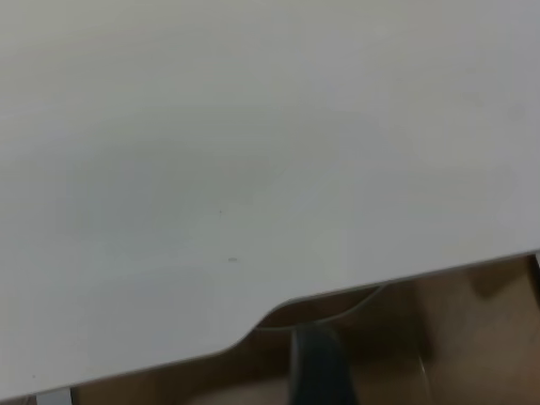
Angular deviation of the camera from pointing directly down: 19 degrees
